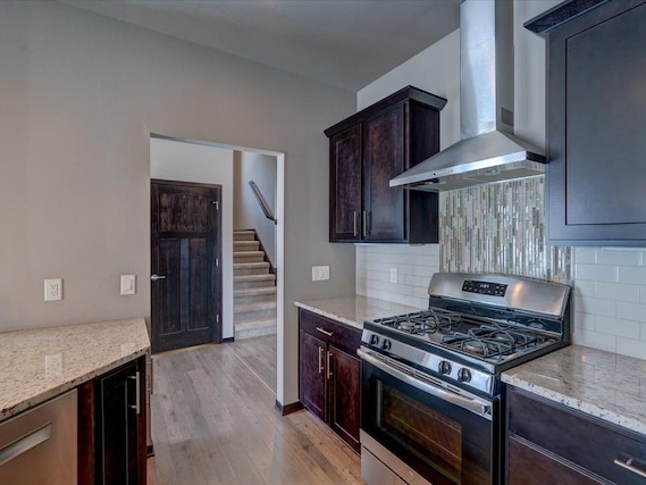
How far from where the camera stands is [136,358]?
1.62m

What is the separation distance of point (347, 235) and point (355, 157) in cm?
62

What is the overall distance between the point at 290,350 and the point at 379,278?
0.96m

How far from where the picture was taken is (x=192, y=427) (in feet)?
8.60

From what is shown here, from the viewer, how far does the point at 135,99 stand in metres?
2.22

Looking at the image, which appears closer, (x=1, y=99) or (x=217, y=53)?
(x=1, y=99)

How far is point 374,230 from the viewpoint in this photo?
2.52m

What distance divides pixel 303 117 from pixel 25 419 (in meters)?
2.56

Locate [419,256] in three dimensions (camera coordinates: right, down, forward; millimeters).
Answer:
(726, 103, 2598)

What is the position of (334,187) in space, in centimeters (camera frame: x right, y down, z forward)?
(10, -46, 295)

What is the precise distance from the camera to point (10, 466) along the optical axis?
113 cm

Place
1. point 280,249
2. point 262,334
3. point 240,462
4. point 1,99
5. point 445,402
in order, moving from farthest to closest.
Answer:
point 262,334 > point 280,249 > point 240,462 > point 1,99 > point 445,402

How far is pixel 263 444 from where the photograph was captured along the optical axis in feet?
7.93

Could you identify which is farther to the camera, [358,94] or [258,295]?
[258,295]

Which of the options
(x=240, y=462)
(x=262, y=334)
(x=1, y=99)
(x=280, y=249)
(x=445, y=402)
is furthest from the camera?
(x=262, y=334)

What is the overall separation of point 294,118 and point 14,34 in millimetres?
1763

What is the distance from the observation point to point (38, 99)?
1944mm

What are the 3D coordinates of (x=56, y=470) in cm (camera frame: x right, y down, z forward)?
(-98, 84, 127)

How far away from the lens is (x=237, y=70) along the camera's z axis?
262cm

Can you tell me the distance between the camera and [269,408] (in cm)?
293

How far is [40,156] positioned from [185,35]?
3.93ft

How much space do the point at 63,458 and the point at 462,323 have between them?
1968 mm

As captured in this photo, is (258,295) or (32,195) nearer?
(32,195)
